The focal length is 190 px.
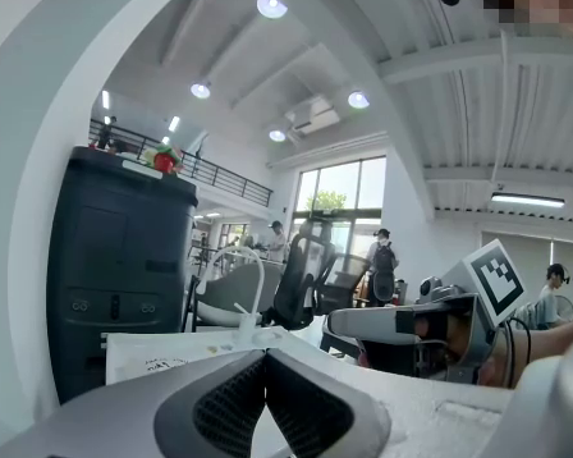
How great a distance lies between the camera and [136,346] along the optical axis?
38.4cm

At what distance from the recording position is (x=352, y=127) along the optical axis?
17.617 ft

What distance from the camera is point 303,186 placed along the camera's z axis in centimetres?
746.9

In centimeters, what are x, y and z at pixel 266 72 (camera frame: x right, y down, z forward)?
(-44.2, -434.8, 464.3)

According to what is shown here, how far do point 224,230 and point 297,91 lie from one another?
16.798ft

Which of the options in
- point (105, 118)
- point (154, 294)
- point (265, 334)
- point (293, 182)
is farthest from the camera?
point (293, 182)

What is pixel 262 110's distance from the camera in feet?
19.794

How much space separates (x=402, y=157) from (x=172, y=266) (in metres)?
2.874

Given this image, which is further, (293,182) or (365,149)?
(293,182)

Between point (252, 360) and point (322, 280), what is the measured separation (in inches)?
66.26

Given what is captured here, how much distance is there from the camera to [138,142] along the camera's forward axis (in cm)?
463.1

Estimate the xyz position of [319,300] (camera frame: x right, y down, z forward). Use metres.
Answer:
(0.300, 0.630, 1.658)

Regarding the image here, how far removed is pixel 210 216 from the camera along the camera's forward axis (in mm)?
6599

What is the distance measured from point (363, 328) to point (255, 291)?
83.3 centimetres

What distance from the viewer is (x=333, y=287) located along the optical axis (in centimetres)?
178.6

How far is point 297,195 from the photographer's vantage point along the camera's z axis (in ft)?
24.720

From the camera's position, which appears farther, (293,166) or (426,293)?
(293,166)

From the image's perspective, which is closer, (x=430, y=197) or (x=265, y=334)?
(x=265, y=334)

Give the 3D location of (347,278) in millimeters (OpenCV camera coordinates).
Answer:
(591, 465, 1801)

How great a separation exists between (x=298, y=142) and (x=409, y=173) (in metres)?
4.941

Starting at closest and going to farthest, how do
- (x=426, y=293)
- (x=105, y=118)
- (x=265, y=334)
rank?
(x=426, y=293)
(x=265, y=334)
(x=105, y=118)

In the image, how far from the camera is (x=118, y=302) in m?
0.472

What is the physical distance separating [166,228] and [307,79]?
573.7 centimetres
